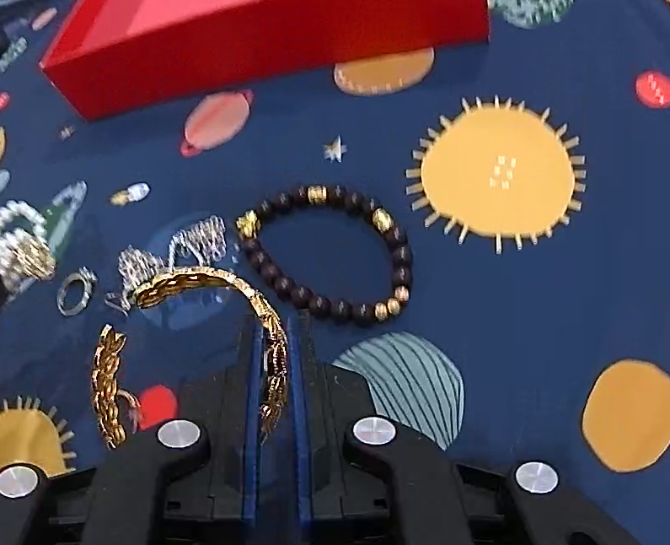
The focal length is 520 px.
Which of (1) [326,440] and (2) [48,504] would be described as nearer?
(2) [48,504]

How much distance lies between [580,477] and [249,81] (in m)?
0.234

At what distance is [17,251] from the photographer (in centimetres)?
15.3

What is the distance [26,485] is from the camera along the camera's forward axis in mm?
64

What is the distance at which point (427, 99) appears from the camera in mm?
220

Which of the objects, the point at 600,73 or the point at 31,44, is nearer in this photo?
the point at 600,73

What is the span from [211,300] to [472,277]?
0.101 m

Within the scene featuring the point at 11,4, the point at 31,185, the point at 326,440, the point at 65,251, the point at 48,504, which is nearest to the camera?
the point at 48,504

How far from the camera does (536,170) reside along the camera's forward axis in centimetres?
19.0

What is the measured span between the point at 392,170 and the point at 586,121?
0.086m

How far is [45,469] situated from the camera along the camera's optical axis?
18.5 cm

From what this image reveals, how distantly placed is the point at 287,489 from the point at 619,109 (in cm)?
19.6

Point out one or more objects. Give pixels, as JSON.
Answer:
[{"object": "gold chain", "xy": [205, 276]}, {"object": "dark bead bracelet", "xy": [332, 250]}]

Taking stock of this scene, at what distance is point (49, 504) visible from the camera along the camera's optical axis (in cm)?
6.6

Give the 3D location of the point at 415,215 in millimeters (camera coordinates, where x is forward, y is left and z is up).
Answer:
(196, -31, 21)

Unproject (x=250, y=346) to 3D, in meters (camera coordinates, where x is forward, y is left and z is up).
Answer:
(0.108, 0.017, -0.016)

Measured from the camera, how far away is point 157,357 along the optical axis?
0.199m

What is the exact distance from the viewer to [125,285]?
0.218 meters
